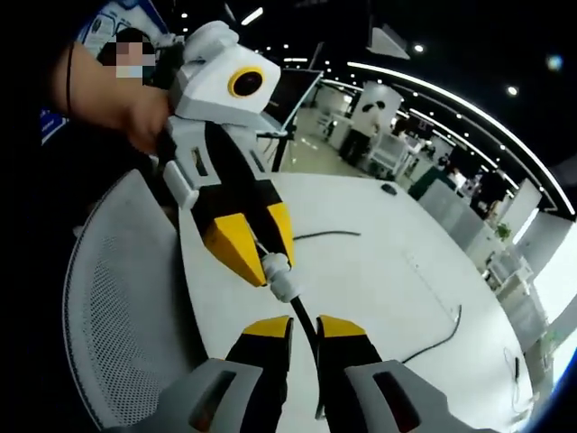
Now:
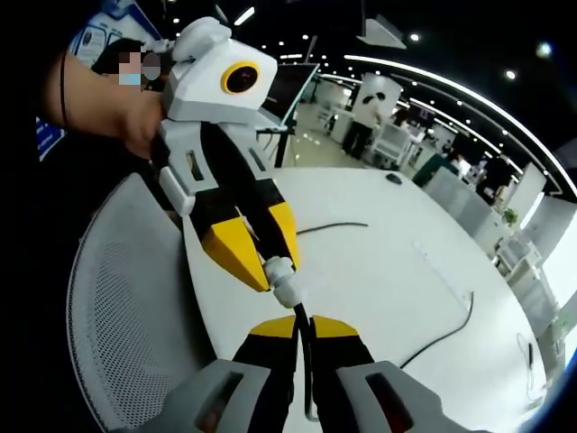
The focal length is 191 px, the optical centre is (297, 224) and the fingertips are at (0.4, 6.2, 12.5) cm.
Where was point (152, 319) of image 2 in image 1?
[146, 318]
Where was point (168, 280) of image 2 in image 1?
[162, 279]
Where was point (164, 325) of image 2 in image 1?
[157, 323]
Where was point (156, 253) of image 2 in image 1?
[151, 250]
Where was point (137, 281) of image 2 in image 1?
[133, 279]
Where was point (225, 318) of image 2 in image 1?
[217, 319]
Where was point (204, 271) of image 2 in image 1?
[199, 272]
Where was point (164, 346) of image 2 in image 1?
[157, 345]
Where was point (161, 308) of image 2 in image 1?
[155, 307]
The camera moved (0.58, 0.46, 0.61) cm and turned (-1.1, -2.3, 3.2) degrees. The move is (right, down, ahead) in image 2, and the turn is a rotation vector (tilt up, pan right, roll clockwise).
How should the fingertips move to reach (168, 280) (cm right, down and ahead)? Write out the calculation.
In image 1: (162, 279)
Lens distortion: too large to triangulate
Estimated depth ~ 24.6 cm
Right of the camera ~ -20.8 cm
Down from the camera ~ 9.1 cm
From the fingertips = (right, down, depth) - fingertips = (-20.8, 9.1, 24.6) - (0.4, 6.2, 12.5) = (-21.2, 2.9, 12.1) cm
Between the fingers? no
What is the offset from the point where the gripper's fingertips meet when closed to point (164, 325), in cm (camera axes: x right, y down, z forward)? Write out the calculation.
In image 1: (157, 323)
Lens distortion: too large to triangulate
Estimated depth ~ 18.8 cm
Right of the camera ~ -18.3 cm
Down from the camera ~ 13.9 cm
From the fingertips = (right, down, depth) - fingertips = (-18.3, 13.9, 18.8) - (0.4, 6.2, 12.5) = (-18.7, 7.7, 6.3) cm
Between the fingers? no
